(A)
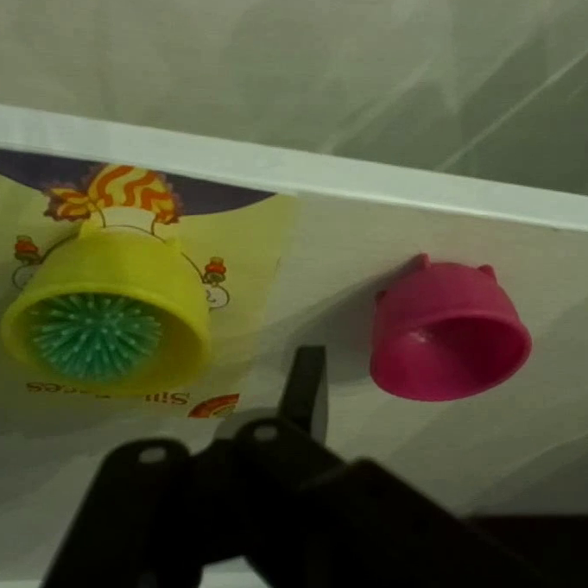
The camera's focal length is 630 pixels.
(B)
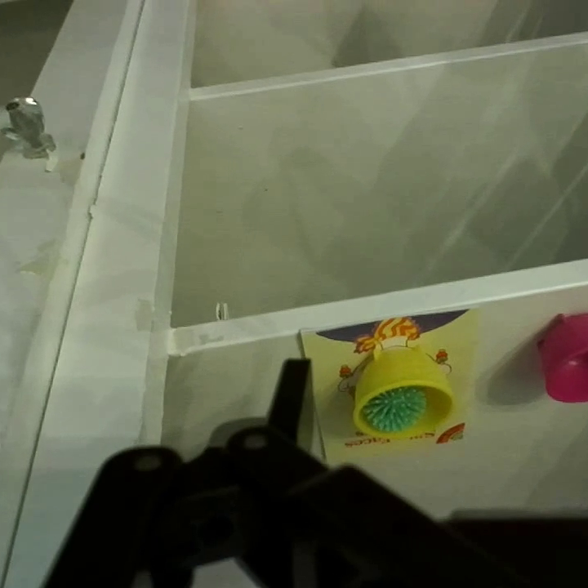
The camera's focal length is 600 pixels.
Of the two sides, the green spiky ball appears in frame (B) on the right.
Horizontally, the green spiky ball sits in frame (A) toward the left.
